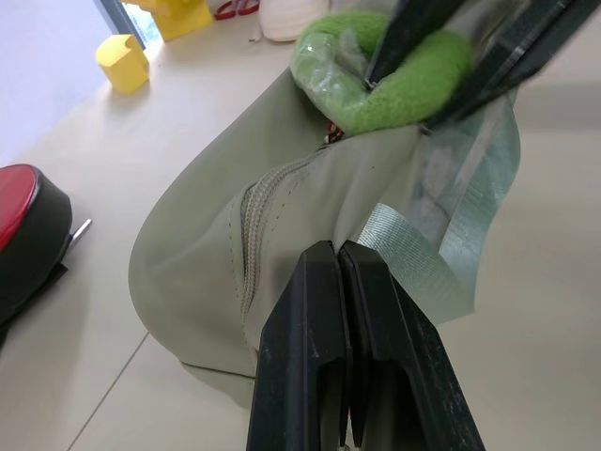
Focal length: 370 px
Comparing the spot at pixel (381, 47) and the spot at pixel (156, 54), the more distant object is the spot at pixel (156, 54).
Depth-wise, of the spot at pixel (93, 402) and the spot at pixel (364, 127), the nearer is the spot at pixel (364, 127).
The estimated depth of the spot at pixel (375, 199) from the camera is 111 millimeters.
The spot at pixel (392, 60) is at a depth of 119 millimeters.
